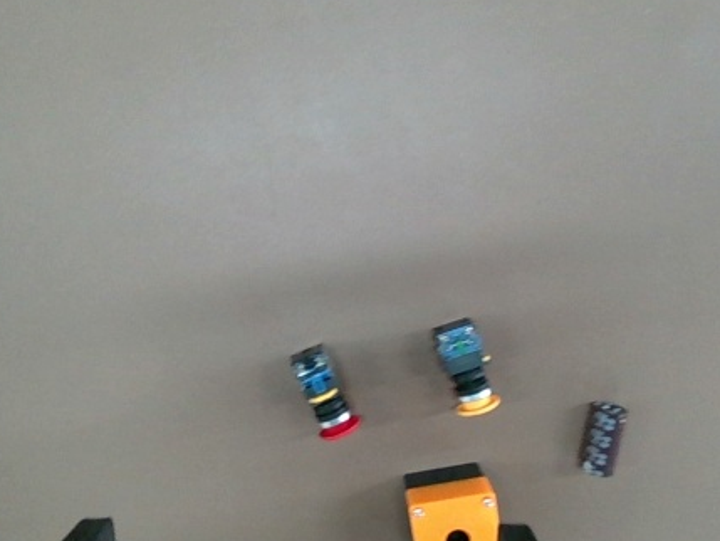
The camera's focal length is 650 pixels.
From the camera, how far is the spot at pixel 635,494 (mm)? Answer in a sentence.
The camera is 600 millimeters from the spot at pixel 635,494.
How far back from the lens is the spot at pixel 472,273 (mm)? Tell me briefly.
Estimated at 571 millimeters.
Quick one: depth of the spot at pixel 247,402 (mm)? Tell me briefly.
583 millimeters from the camera.
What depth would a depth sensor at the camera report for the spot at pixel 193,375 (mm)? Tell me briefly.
Roughly 579 millimeters from the viewpoint.
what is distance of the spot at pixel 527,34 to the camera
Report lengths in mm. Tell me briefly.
546 millimeters, roughly.
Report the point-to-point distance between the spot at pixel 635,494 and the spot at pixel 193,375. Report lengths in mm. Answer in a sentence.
I'd say 425 millimeters.
